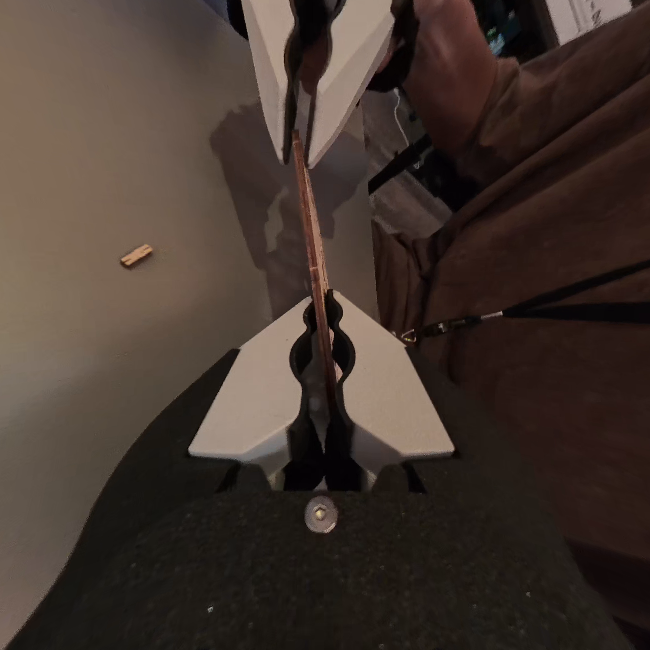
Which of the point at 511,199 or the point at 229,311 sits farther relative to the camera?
the point at 511,199

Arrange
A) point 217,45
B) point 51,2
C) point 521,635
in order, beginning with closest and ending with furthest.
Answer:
point 521,635, point 51,2, point 217,45

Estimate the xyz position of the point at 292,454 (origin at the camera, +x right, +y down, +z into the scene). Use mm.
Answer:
(-9, 34, 72)

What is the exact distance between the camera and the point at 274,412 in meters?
0.073

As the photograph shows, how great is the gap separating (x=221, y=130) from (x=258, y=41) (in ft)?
0.307

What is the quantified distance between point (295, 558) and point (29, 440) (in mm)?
117

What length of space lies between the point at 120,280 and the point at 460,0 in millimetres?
343

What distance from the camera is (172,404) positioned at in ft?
0.249

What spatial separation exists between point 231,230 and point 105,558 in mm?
168

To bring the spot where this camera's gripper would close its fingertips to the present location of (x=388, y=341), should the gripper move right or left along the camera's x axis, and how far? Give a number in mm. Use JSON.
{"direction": "right", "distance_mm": 23}

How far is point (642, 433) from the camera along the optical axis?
0.619 feet

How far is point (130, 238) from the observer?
138mm

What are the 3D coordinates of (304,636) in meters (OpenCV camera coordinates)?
(-0.003, 0.043, 0.037)

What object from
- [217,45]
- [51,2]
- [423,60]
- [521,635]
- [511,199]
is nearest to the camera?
[521,635]

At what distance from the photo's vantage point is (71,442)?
10.6cm

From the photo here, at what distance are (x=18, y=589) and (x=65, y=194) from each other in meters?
0.152

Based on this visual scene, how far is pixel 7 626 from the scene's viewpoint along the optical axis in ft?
0.284

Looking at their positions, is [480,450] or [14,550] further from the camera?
[14,550]

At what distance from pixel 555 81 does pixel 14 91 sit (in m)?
0.425

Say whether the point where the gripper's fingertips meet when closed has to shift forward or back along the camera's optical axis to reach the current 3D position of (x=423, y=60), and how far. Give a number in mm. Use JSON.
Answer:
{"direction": "forward", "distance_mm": 102}

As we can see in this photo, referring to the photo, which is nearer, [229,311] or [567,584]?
[567,584]

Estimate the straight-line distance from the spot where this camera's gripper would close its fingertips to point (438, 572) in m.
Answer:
0.123

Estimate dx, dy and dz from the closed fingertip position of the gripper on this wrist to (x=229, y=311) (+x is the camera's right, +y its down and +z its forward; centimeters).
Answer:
(-5.7, 0.6, 1.0)

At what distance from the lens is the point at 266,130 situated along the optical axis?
0.738 feet

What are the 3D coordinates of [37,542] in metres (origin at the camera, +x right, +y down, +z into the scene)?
(-0.100, 0.075, 0.095)

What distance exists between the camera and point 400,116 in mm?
2224

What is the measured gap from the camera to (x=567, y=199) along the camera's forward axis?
0.809ft
